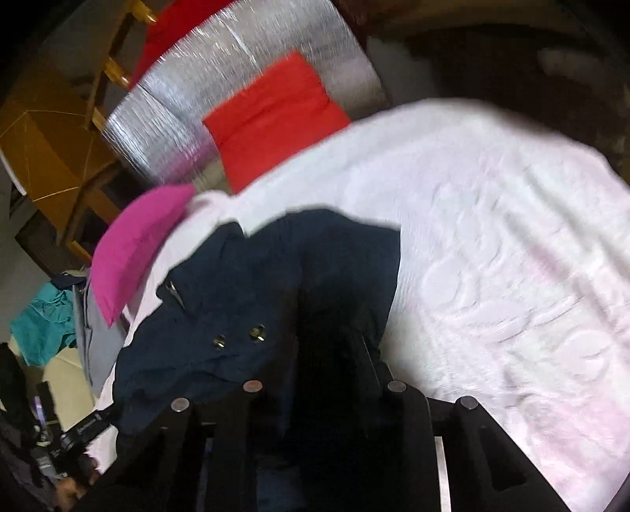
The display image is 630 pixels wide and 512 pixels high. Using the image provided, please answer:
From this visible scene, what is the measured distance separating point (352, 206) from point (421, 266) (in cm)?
12.6

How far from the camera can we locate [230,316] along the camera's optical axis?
194 mm

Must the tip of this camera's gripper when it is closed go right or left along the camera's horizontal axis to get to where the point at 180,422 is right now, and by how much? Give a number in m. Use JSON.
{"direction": "left", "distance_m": 0.044}

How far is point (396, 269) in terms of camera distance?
0.607 ft

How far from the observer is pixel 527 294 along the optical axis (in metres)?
0.126

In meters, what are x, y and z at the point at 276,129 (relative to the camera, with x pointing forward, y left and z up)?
(0.579, 0.119, 0.412)

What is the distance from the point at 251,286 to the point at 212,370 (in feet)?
0.304

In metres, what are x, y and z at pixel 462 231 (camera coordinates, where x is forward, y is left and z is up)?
(0.185, -0.127, 0.040)

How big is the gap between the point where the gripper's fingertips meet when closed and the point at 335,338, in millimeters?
17

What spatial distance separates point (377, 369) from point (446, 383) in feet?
0.250

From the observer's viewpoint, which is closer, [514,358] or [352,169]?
[514,358]

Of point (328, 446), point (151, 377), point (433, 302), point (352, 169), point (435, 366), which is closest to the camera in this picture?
point (328, 446)

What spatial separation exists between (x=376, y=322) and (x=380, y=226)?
0.091 metres

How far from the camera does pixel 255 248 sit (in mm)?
273

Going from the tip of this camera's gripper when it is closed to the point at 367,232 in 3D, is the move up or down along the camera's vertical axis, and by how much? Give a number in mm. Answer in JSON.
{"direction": "up", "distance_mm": 75}

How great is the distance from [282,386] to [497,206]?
0.230m

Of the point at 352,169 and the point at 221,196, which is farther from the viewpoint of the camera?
the point at 221,196

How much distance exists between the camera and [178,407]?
0.206ft

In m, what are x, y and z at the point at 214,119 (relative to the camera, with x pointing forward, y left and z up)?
(0.647, 0.362, 0.541)

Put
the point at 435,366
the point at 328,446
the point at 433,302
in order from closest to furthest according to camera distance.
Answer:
1. the point at 328,446
2. the point at 435,366
3. the point at 433,302

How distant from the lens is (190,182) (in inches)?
33.99

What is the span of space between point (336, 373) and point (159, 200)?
56.1 centimetres

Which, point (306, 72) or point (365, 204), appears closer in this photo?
point (365, 204)

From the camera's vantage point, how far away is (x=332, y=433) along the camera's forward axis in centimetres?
10.7

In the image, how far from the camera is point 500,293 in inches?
5.53

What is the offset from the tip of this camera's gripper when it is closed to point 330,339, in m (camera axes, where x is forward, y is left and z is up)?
(0.016, -0.006, -0.001)

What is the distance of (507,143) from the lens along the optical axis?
208 mm
